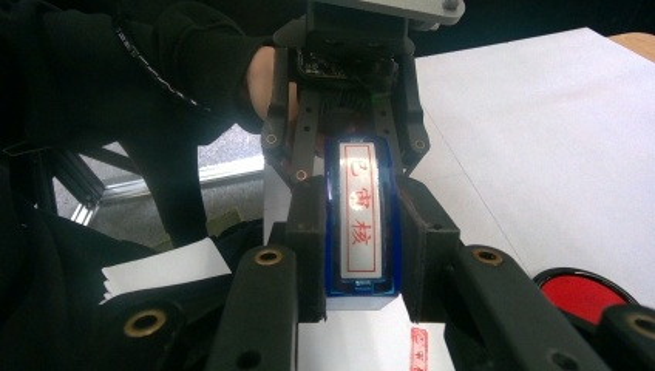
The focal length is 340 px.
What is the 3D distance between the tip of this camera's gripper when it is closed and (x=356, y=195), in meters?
0.017

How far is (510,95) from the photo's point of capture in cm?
40.5

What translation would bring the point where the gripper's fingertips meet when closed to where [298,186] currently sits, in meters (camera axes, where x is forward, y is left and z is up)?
(-0.016, 0.017, 0.006)

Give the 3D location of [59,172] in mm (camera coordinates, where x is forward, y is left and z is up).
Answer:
(1284, 1030, 48)

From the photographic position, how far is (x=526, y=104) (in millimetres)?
389

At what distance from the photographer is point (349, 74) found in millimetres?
161

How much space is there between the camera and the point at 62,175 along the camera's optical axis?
50.87 inches

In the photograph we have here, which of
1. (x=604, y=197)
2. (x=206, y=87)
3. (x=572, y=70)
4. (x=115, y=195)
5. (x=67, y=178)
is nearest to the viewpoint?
(x=206, y=87)

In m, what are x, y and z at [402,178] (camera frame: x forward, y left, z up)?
(0.101, -0.023, 0.002)

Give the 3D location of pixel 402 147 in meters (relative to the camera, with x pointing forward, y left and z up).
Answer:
(0.166, -0.037, 0.018)

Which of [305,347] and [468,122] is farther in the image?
[468,122]

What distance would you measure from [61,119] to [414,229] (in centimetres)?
32.3

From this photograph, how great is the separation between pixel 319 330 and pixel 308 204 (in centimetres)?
18.1

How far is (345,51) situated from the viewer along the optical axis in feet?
0.498

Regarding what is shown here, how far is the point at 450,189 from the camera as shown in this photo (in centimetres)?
31.5

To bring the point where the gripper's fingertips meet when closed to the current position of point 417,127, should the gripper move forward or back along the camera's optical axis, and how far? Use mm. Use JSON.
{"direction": "forward", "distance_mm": 52}

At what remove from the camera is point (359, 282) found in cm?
8.8

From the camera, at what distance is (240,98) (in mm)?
250

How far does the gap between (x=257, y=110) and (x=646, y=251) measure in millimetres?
309

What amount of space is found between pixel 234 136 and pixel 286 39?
1458 mm

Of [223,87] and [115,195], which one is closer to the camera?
[223,87]

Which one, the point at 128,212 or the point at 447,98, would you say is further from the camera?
the point at 128,212

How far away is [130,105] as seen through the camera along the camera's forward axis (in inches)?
11.57

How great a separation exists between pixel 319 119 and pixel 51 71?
0.239 meters

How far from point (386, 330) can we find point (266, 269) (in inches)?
7.69

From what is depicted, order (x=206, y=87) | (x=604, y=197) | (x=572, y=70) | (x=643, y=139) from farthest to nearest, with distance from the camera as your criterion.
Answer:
1. (x=572, y=70)
2. (x=643, y=139)
3. (x=604, y=197)
4. (x=206, y=87)

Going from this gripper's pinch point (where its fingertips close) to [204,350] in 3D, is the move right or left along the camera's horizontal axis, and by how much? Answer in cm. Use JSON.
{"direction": "left", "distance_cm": 3.1}
